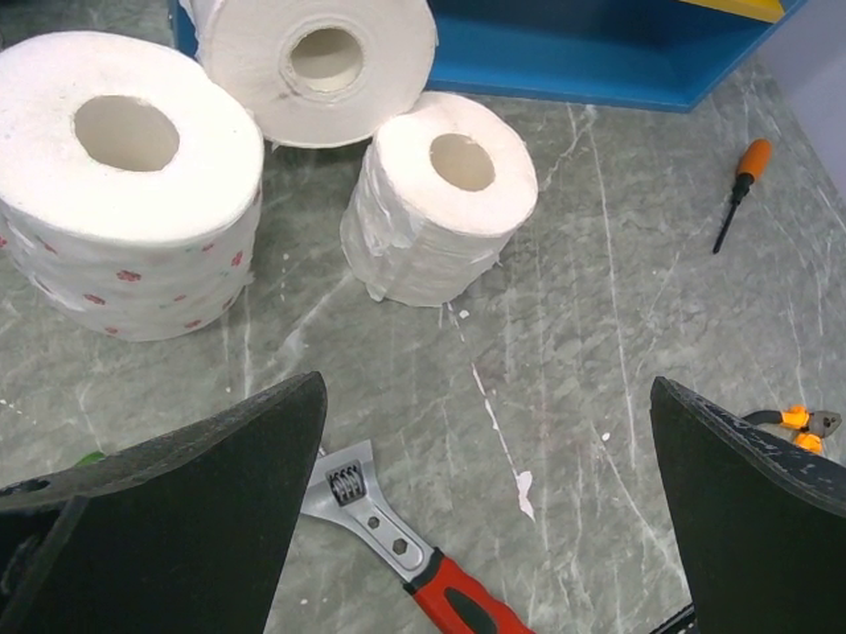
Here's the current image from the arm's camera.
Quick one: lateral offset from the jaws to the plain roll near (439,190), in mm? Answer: Left: 35 mm
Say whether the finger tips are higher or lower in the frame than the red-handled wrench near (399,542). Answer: Higher
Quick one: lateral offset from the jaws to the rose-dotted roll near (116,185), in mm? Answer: Left: 158 mm
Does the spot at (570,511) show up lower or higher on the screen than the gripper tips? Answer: Lower
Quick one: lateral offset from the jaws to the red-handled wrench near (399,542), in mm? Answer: Left: 58 mm
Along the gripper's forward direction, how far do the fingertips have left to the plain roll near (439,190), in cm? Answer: Roughly 18.0 cm
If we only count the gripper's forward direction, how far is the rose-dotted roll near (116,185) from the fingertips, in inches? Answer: Roughly 4.3 in
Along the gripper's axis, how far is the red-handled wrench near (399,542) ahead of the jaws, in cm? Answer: Roughly 2.9 cm
